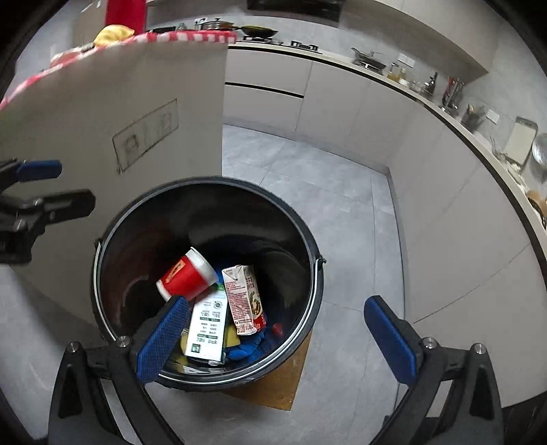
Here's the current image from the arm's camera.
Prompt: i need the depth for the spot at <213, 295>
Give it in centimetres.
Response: 31.5 centimetres

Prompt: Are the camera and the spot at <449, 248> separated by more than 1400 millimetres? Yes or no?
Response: no

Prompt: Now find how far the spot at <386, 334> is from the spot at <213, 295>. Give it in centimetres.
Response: 28.4 centimetres

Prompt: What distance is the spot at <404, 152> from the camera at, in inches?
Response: 50.2 inches

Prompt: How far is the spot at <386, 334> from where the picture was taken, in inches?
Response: 3.1 inches

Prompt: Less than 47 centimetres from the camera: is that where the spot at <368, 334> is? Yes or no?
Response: no

